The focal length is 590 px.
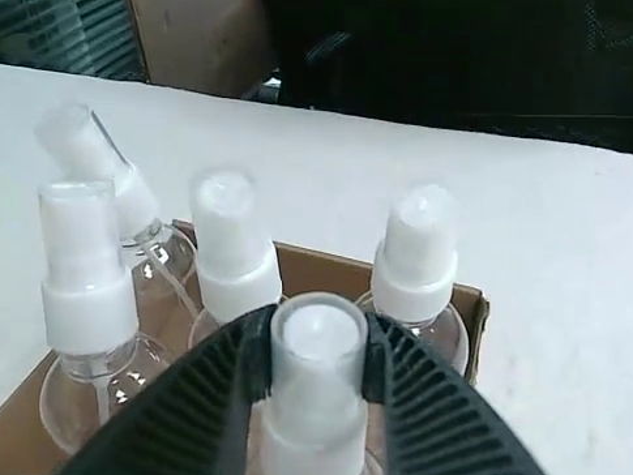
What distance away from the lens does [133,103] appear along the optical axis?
0.478 meters

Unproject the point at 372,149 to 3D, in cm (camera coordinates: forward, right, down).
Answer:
(42.7, 4.1, -6.4)

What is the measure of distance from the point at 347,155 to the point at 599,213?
0.562ft

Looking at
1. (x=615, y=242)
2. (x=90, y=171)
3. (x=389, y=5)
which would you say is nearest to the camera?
(x=90, y=171)

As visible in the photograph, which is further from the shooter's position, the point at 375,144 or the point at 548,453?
the point at 375,144

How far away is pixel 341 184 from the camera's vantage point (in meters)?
0.395

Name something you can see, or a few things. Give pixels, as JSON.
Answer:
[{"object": "bottle", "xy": [315, 428]}]

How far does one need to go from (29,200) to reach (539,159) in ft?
1.135

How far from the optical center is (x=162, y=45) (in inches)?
51.45

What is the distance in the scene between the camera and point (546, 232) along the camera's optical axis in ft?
1.171

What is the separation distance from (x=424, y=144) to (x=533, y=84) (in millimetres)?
257

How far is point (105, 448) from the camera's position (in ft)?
0.293

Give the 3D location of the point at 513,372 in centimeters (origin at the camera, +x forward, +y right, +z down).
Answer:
(28.0, 9.5, 6.5)

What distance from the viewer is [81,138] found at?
172 mm

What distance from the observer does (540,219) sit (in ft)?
1.200

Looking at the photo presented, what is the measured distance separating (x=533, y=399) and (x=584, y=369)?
34 mm

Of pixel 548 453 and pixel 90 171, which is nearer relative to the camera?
pixel 90 171

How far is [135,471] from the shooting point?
0.086 m
